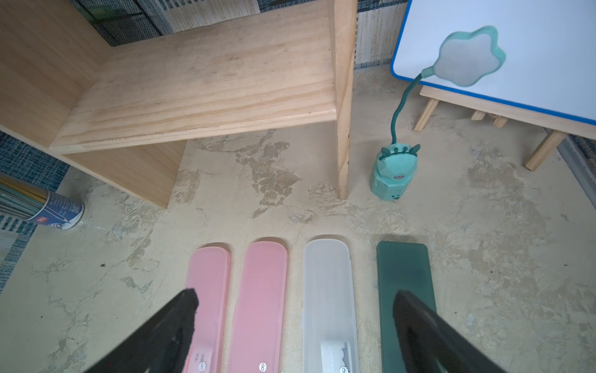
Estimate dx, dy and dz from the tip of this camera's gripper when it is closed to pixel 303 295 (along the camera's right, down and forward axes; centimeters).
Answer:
(1.4, 11.0, 23.2)

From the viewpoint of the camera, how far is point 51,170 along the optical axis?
23.35 inches

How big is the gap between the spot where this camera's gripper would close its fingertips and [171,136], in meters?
0.233

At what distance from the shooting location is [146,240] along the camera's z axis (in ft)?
1.439

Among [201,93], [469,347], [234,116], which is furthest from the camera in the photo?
[201,93]

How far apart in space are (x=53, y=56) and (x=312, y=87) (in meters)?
0.358

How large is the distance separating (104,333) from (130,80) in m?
0.406

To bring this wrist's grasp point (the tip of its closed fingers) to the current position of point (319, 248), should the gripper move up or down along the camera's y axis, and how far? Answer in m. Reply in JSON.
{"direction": "down", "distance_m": 0.049}

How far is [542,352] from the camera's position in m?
0.262

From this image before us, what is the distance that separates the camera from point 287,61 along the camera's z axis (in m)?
0.257

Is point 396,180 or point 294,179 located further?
point 294,179

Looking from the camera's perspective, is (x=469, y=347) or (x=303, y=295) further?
(x=303, y=295)

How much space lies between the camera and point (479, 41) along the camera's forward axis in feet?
0.554

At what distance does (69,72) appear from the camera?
0.301 m

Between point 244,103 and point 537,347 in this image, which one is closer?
point 244,103

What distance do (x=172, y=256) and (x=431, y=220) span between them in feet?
1.572

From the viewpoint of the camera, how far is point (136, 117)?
0.265m

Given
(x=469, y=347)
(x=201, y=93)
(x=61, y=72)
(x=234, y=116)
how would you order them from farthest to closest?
(x=61, y=72) > (x=201, y=93) > (x=234, y=116) > (x=469, y=347)

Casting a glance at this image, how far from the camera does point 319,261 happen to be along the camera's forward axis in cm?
34.1

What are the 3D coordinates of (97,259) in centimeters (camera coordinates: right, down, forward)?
(-41.5, 14.7, 44.2)

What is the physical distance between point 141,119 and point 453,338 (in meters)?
0.334

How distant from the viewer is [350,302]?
311 millimetres

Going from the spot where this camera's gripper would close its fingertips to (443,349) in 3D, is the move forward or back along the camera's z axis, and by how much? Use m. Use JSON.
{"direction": "back", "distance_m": 0.030}

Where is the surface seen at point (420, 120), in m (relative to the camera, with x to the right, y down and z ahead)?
(0.245, -0.117, 0.408)

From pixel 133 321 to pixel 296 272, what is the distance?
304 millimetres

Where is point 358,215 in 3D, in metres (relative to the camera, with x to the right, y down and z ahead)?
(0.116, 0.052, 0.377)

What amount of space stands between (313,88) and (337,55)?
70 millimetres
